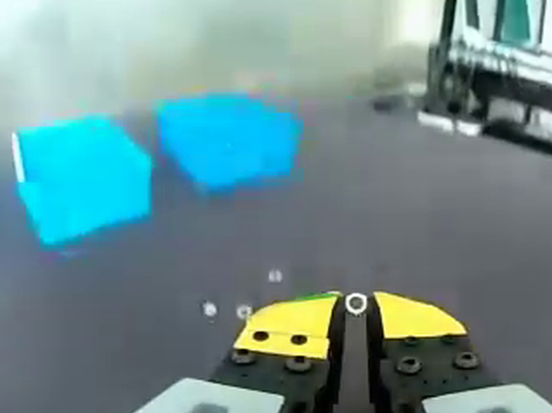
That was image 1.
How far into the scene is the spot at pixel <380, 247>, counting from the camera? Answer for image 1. 30.5 centimetres
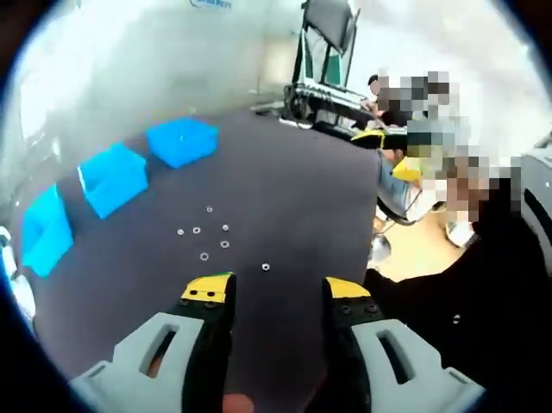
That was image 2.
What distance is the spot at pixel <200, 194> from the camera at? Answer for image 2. 27.8 centimetres
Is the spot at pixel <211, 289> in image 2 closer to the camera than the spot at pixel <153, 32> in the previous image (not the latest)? Yes
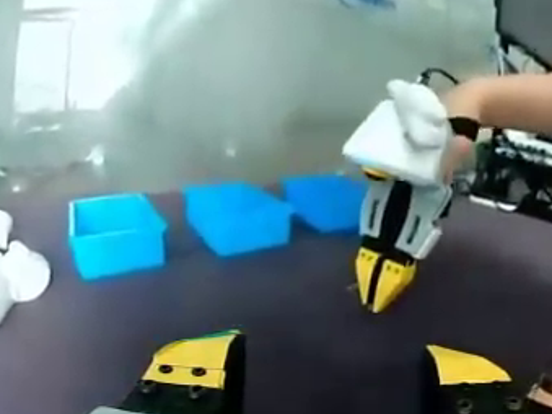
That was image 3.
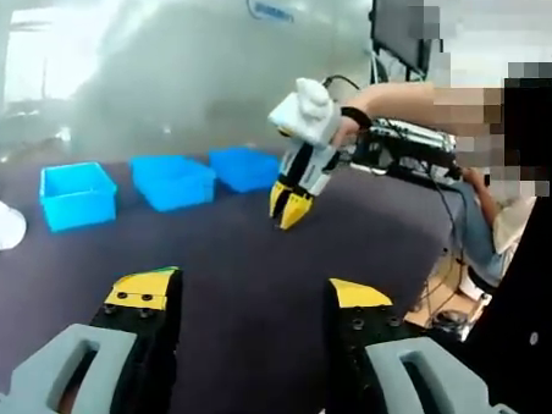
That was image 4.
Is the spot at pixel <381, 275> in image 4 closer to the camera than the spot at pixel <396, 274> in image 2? Yes
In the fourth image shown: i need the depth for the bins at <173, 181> 39.0 centimetres
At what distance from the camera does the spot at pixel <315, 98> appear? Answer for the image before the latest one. 83.7 centimetres
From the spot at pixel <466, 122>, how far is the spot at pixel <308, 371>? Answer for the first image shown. 64.4 centimetres
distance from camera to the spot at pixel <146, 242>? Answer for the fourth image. 32.2 centimetres
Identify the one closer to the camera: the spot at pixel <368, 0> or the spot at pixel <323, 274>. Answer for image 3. The spot at pixel <323, 274>
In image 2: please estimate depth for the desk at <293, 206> 28.5 centimetres
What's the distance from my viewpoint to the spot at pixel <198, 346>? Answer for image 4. 18.9 centimetres
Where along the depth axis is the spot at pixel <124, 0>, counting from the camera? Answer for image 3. 57.7 centimetres
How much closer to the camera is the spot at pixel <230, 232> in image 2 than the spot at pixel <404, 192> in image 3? 7.3 centimetres
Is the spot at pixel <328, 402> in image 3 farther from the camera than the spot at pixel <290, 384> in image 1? Yes
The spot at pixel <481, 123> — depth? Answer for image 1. 57.8 centimetres
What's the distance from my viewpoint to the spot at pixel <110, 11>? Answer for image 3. 57.2 centimetres
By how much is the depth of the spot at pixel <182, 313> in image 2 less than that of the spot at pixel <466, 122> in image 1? 53.1 centimetres
